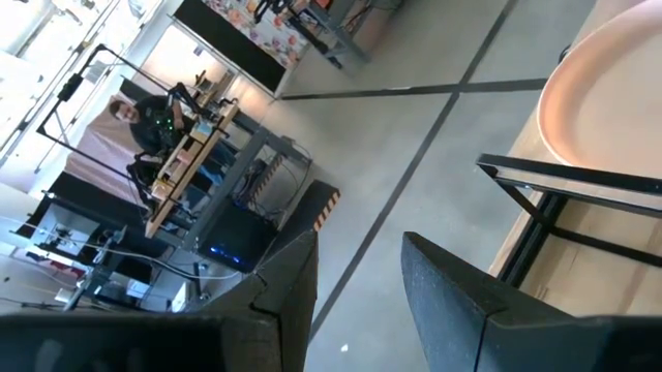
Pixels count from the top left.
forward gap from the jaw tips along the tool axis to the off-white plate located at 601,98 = 20.3 cm
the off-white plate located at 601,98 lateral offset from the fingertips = 22.3 cm right
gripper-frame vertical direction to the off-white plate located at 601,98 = up
